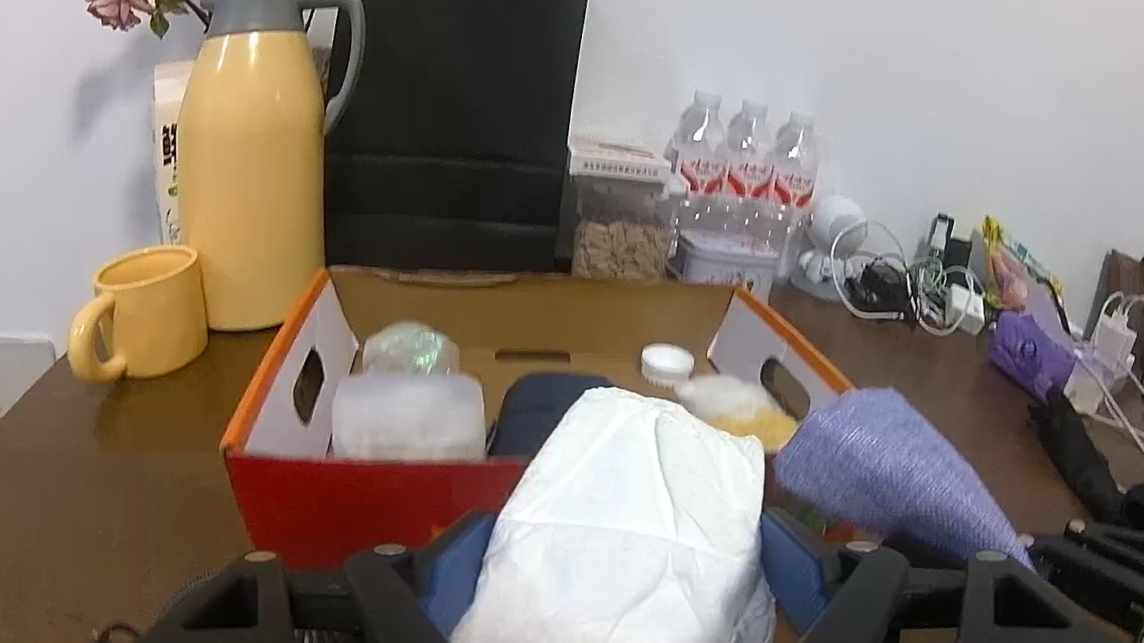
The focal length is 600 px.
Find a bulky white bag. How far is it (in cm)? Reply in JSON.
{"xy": [621, 566], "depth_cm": 11.9}
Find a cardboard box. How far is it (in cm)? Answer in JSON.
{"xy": [315, 508], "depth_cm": 22.1}
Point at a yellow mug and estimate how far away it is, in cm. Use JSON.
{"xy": [147, 311], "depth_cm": 32.6}
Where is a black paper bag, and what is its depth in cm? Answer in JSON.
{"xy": [448, 142], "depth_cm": 53.7}
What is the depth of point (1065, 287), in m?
0.903
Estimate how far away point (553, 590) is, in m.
0.115
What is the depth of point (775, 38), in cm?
63.6
